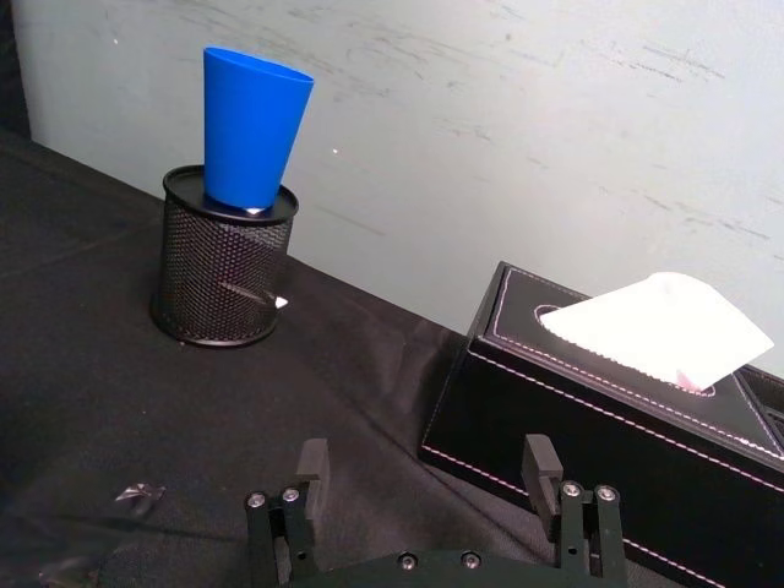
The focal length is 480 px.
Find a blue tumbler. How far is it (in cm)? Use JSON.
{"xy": [257, 97], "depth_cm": 25.9}
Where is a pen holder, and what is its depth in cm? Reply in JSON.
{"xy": [224, 251], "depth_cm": 28.9}
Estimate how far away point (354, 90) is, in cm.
65.5
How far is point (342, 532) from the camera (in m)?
0.235
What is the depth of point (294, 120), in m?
0.279
